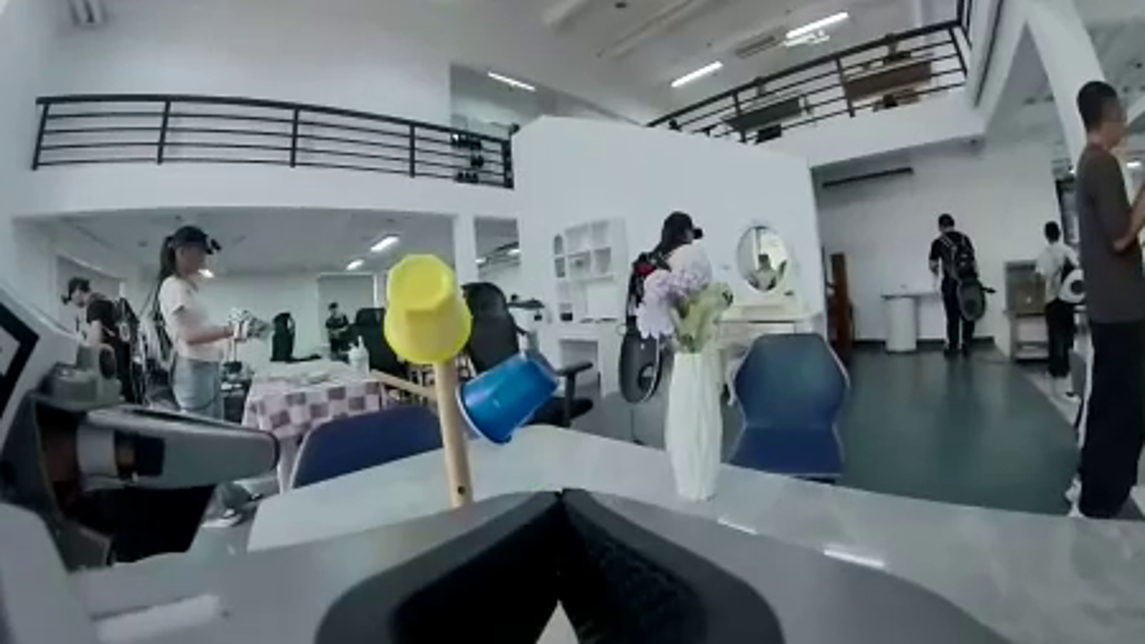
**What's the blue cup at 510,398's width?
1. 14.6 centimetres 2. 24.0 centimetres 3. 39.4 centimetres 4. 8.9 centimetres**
4. 8.9 centimetres

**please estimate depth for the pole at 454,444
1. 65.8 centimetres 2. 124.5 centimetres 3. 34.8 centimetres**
3. 34.8 centimetres

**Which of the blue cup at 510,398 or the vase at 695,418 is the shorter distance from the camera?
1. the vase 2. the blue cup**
2. the blue cup

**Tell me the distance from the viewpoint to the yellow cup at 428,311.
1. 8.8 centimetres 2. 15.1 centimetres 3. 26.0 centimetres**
3. 26.0 centimetres

